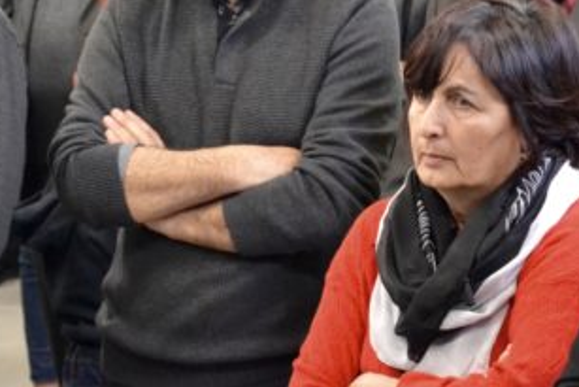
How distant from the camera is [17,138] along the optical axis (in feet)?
19.1

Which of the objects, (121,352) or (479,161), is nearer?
(479,161)

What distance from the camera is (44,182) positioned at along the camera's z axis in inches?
298

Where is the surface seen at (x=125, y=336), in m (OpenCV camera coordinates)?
(-0.28, 0.24, 5.53)

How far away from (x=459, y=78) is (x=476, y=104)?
0.05 m

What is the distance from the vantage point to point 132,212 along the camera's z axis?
5.41 m

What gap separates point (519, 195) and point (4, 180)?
132 centimetres

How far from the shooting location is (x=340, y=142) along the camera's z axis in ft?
17.7

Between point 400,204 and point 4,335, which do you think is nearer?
point 400,204

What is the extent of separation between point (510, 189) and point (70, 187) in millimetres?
1050

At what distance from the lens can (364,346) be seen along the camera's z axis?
4845mm

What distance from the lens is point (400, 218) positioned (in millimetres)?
4834

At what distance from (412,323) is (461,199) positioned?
258mm

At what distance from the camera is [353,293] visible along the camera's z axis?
16.0ft

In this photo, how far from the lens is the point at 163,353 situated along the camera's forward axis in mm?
5426

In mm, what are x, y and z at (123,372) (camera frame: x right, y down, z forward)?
(-282, 304, 5596)

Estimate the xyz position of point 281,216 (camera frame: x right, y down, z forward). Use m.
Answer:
(-0.01, 0.04, 5.30)

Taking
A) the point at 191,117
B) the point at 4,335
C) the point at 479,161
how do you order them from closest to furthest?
the point at 479,161 → the point at 191,117 → the point at 4,335

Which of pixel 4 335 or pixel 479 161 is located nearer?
pixel 479 161

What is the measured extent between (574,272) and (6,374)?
5.15 meters

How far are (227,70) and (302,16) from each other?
0.16 metres

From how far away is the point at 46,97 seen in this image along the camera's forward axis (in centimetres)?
760

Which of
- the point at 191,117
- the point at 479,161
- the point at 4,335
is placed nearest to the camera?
the point at 479,161
